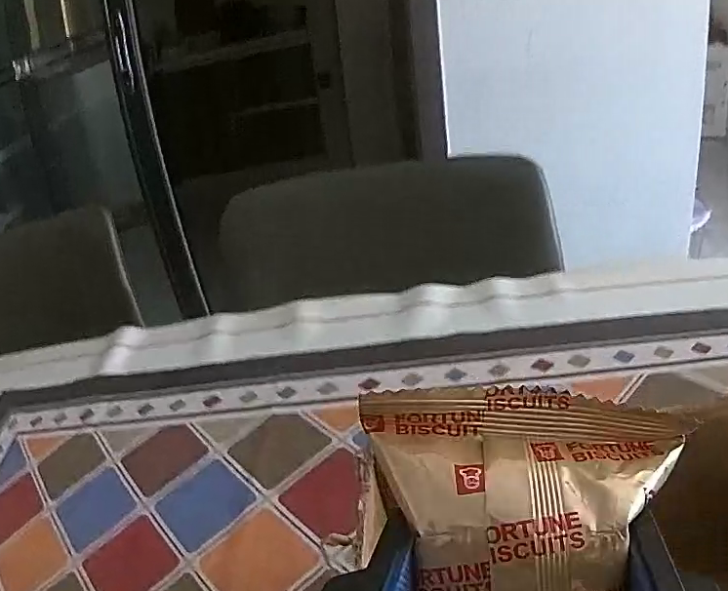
The z-distance from the camera to pixel (73,525) is 42cm.
Straight-line distance, the gold biscuit packet at (526,538) to pixel (33,437): 59cm.
The actual distance between pixel (527,28) and pixel (212,552) is close to 114cm.
